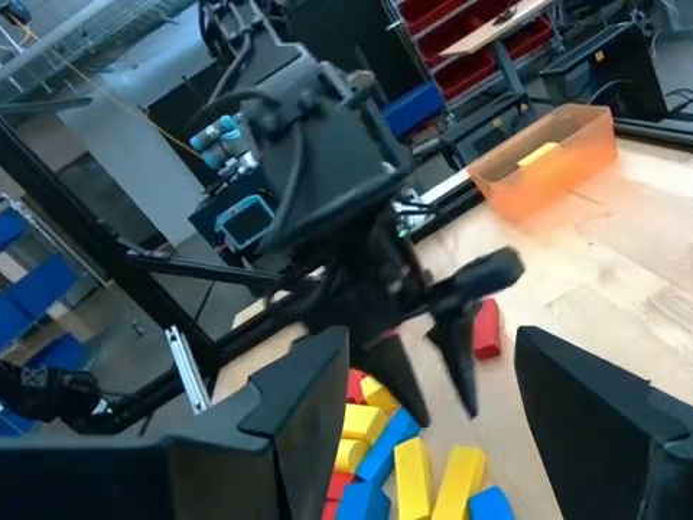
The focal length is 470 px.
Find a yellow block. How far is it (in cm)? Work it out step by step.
Pixel: (462, 481)
Opposite edges: (442, 480), (478, 490)
Size in pixels = sqrt((478 - 442)**2 + (490 - 480)**2) = 37 px
Actual size ~ 2.8 cm
Depth = focal length * actual size / size in pixels = 470 * 2.8 / 37 = 35.6 cm
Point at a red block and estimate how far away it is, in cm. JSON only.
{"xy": [487, 324], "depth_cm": 47.3}
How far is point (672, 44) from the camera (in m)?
3.242
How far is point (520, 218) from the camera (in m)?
0.638
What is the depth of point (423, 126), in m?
3.626
